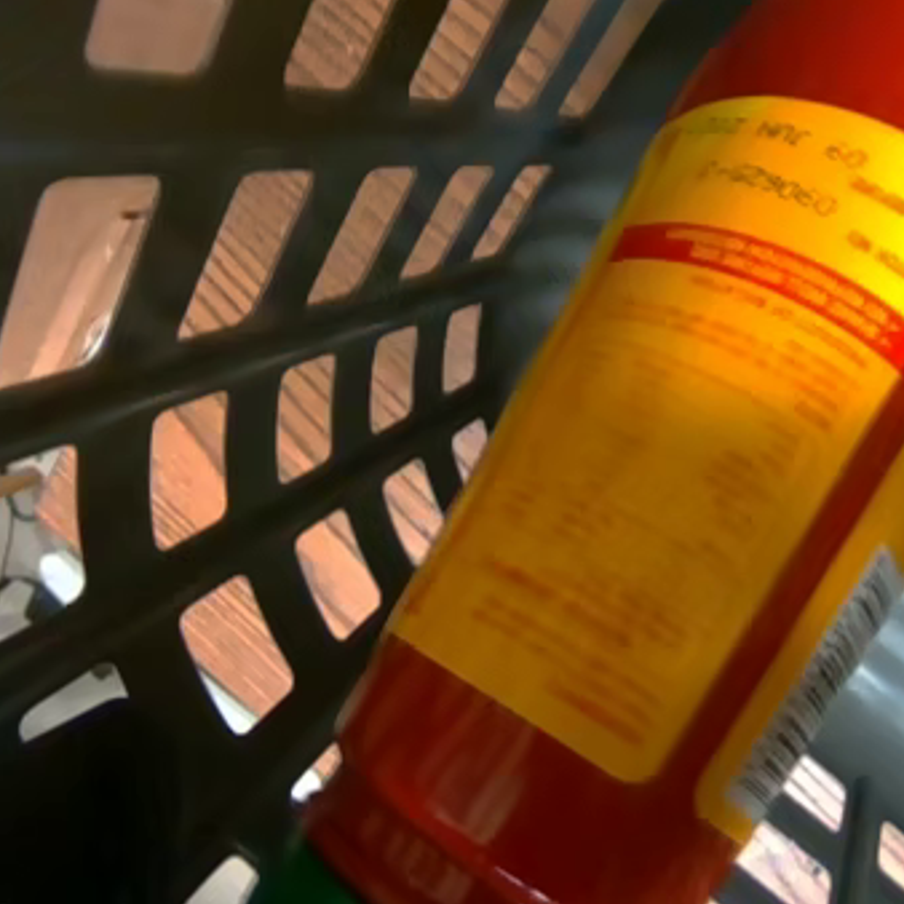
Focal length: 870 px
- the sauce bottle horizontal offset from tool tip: right 27 mm
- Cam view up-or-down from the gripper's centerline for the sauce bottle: up
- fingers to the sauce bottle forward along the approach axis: 11 mm
